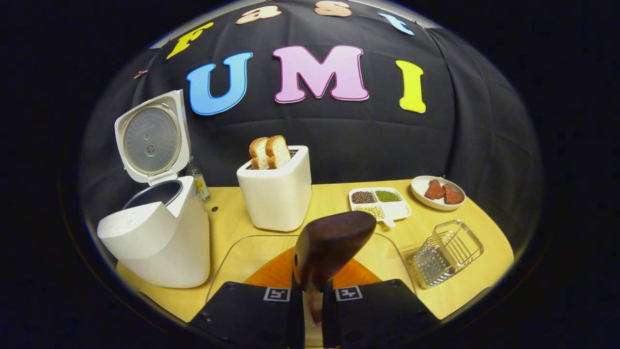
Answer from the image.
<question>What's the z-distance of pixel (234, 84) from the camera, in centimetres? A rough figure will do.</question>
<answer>44 cm.</answer>
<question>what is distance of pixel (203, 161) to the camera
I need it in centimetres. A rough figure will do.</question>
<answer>57 cm.</answer>
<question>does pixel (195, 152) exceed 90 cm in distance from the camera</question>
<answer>Nope.</answer>
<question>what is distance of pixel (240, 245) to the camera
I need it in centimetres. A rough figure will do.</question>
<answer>28 cm.</answer>
